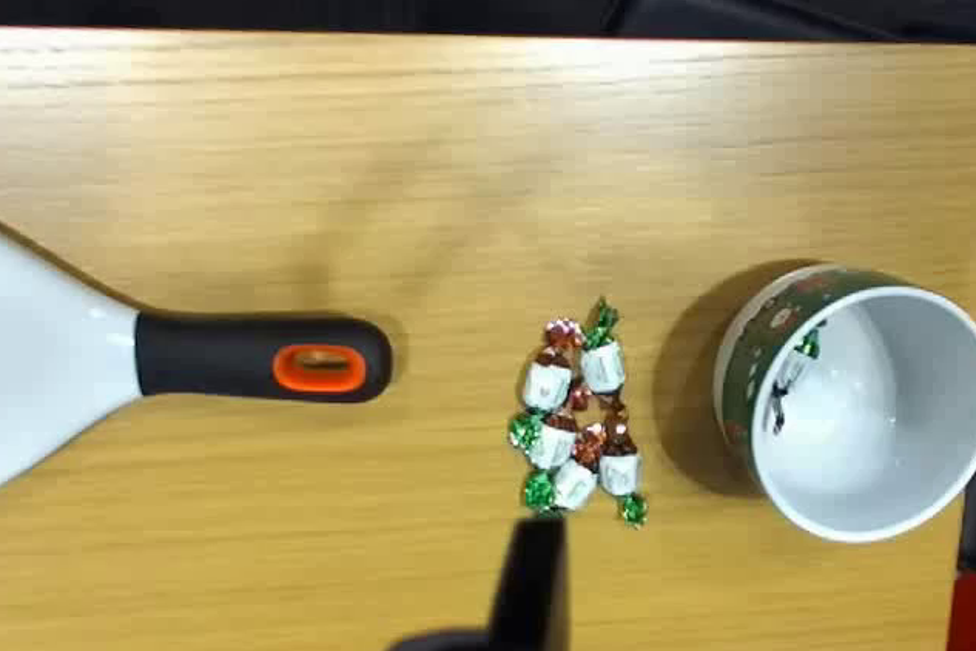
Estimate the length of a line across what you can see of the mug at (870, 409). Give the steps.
Physical span: about 13.4 cm
Opposite edges: (757, 296), (955, 495)
Span in the image = sqrt((955 - 757)^2 + (495 - 296)^2) = 281 px
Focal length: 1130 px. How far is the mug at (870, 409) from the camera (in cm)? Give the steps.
Depth = focal length * physical span / span in the image = 1130 * 13.4 / 281 = 53.9 cm
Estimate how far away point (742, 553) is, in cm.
60.8
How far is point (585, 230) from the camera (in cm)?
52.4
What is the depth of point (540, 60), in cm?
49.4
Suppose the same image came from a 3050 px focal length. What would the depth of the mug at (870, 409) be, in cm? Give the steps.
Depth = focal length * physical span / span in the image = 3050 * 13.4 / 281 = 145.4 cm
